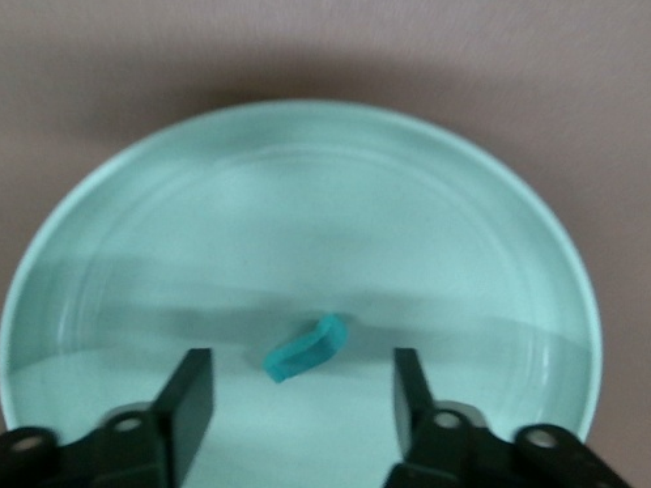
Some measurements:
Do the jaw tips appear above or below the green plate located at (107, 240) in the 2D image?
Below

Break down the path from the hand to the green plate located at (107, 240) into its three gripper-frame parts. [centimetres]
Left: 6.3 centimeters, then up: 4.3 centimeters, then forward: 0.3 centimeters

